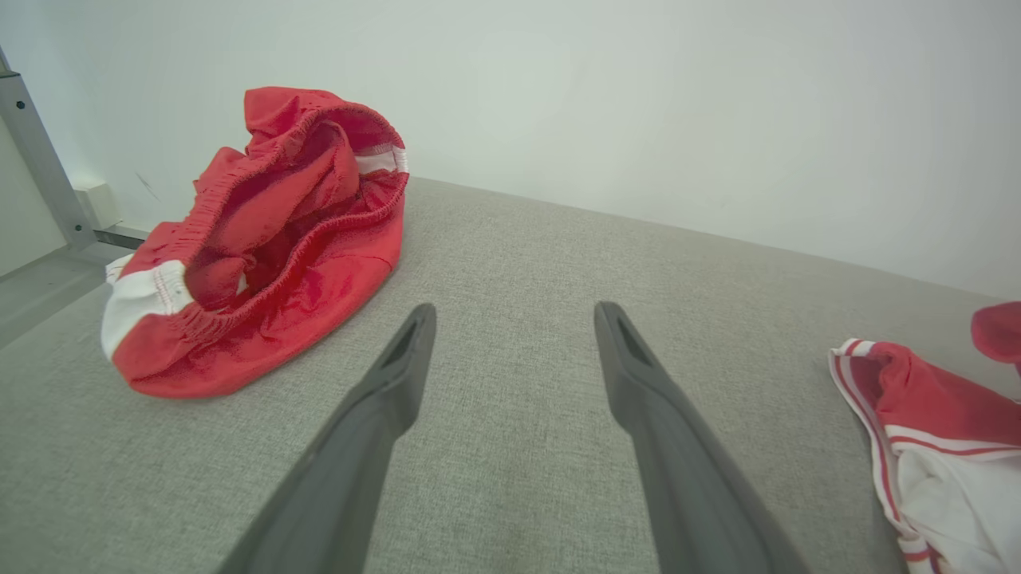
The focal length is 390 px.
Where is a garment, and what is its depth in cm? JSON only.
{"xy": [246, 277], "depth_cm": 22.3}
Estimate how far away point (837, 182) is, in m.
0.556
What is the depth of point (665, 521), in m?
0.064
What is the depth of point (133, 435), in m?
0.174
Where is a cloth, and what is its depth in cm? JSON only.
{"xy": [941, 423], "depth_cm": 18.8}
